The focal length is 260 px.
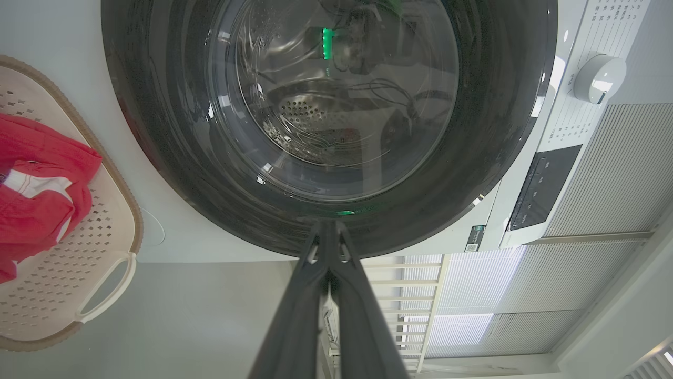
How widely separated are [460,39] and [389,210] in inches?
8.82

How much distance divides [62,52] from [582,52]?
25.08 inches

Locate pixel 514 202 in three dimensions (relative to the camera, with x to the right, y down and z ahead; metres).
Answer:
(0.290, 0.035, 0.413)

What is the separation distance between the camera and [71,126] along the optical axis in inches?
12.69

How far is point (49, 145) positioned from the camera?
0.924 feet

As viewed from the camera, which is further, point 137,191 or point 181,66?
point 137,191

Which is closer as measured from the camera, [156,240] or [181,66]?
[181,66]

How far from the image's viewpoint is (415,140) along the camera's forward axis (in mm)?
345

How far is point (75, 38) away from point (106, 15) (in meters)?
0.092

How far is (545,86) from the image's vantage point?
251 millimetres

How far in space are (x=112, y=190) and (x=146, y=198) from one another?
5.0 cm

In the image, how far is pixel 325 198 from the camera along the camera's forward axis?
1.264ft

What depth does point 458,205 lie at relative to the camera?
344mm

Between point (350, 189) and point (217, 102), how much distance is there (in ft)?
0.706

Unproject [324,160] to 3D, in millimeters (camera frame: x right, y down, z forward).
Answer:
(-15, -31, 391)

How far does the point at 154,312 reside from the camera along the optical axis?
23.33 inches

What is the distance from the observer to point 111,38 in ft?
0.854

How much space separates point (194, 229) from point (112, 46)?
0.299 m

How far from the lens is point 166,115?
0.307 metres

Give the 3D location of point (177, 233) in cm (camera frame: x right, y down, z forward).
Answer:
(-28.5, 9.7, 46.5)

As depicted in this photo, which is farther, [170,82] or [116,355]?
[116,355]
